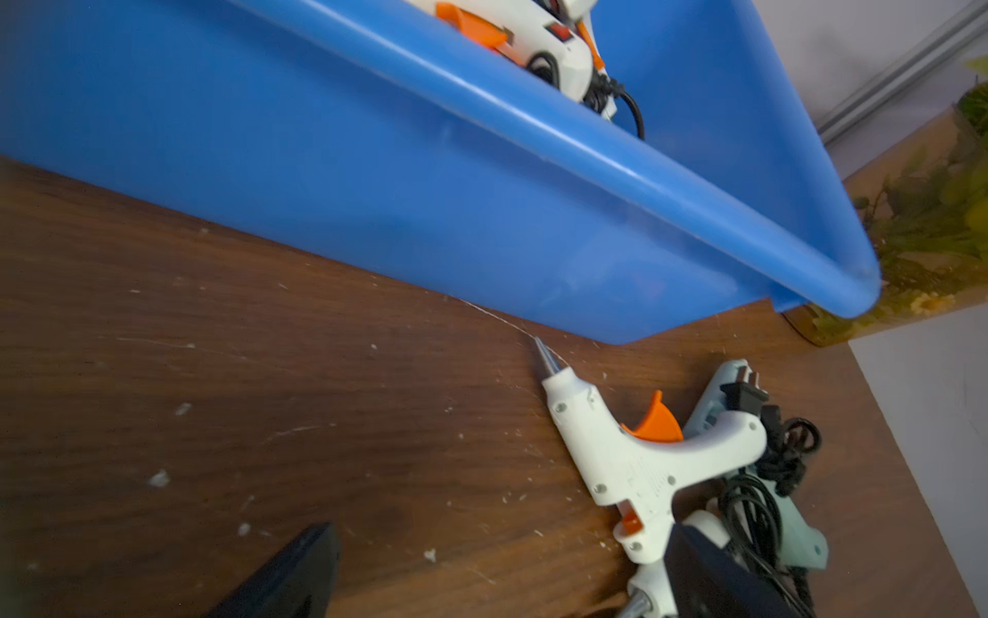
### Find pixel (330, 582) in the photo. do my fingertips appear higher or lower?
higher

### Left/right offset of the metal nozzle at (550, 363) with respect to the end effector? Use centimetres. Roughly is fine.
right by 3 centimetres

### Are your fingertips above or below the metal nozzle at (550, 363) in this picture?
below

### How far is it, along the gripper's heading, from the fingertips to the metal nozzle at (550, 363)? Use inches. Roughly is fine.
4 inches

